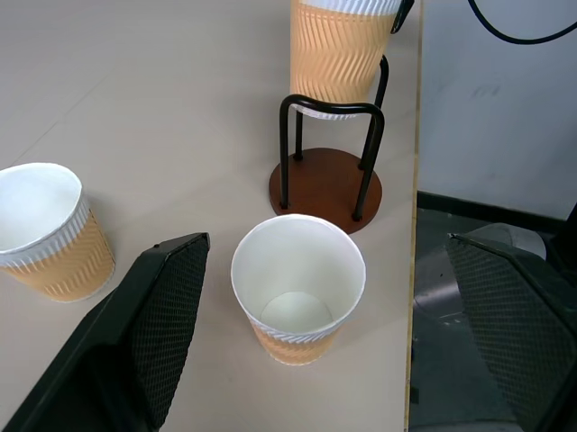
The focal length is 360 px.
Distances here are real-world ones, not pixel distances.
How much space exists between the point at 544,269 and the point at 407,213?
259 mm

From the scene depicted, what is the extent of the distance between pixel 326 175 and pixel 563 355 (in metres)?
0.29

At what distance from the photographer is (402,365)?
25.0cm

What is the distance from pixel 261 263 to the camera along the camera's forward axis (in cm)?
22.4

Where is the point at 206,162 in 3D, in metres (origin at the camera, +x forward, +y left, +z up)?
(0.362, 0.084, 0.057)

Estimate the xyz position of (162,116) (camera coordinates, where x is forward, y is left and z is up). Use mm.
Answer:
(405, 144, 116)

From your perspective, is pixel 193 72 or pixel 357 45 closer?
pixel 357 45

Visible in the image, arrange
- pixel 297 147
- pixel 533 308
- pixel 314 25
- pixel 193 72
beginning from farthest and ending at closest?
pixel 193 72 → pixel 297 147 → pixel 314 25 → pixel 533 308

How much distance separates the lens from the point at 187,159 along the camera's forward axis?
36.4 centimetres

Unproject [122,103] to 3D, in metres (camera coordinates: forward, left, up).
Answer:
(0.420, 0.199, 0.136)

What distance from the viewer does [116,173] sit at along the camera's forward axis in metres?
0.35

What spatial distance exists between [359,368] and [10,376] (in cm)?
23.9

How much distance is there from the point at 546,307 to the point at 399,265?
0.23 metres

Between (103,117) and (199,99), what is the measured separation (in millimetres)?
111

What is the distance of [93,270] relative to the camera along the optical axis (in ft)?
0.84

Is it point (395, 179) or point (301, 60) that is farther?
point (395, 179)

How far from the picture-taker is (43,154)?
36.9cm

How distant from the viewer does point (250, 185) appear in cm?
34.4

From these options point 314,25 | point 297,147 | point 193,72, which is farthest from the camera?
point 193,72

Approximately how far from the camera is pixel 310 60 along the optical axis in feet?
0.75

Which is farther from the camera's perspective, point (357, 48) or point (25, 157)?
point (25, 157)

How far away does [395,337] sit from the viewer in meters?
0.26

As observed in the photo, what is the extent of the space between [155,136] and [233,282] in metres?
0.26
